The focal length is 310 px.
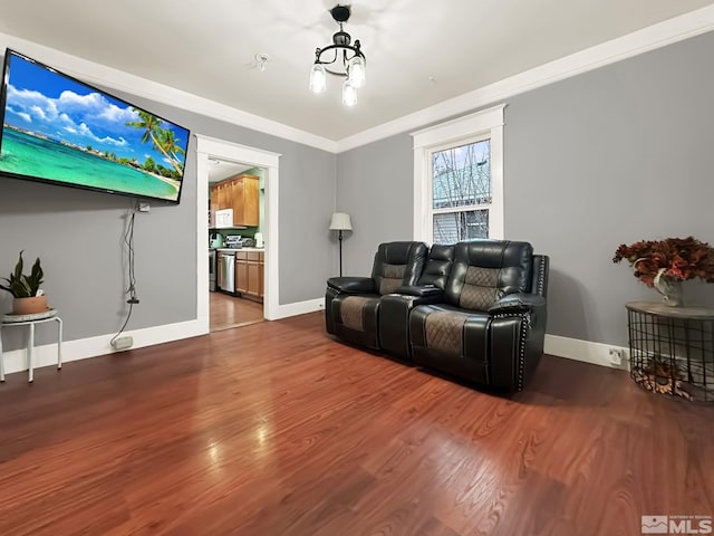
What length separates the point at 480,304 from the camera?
103 inches

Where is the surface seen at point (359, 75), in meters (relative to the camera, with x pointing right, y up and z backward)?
(0.02, 1.28, -2.07)

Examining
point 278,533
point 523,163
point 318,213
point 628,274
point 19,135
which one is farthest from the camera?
point 318,213

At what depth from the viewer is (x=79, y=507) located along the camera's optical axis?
3.76 feet

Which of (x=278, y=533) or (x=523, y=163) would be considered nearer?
(x=278, y=533)

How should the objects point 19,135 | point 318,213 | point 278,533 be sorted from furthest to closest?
point 318,213, point 19,135, point 278,533

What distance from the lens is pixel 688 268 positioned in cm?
191

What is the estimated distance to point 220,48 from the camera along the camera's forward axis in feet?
8.30

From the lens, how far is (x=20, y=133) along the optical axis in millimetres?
2029

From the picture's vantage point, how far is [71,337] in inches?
104

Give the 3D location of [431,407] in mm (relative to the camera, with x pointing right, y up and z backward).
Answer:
(452, -846, -1889)

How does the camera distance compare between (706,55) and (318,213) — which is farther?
(318,213)

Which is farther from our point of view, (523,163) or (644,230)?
(523,163)

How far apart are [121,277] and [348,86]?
2661 millimetres

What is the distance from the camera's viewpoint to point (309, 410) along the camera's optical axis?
1.83m

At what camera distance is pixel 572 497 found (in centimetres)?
119

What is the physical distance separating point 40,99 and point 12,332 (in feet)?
5.70

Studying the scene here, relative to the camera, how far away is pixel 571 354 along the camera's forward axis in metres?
2.72

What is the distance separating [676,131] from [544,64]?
1.16 metres

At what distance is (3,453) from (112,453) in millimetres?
502

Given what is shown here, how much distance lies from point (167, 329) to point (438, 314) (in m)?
2.74

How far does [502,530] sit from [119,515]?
4.40 ft

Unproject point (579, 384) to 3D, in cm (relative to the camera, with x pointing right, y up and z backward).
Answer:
(157, -82, -219)
